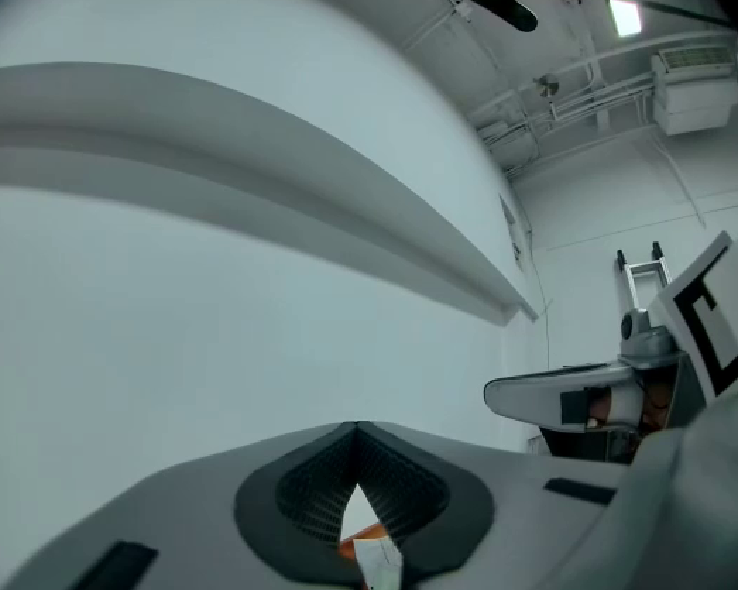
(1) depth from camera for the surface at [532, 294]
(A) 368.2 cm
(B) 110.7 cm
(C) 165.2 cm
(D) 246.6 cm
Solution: (C)
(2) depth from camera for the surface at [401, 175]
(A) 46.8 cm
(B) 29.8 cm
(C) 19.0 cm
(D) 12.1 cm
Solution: (A)
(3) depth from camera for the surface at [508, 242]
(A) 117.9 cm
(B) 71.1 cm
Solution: (A)
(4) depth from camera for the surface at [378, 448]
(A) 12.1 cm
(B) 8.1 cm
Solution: (B)
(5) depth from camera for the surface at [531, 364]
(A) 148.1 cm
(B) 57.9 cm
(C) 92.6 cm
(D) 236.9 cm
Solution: (A)
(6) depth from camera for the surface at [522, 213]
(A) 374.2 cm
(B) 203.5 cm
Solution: (B)
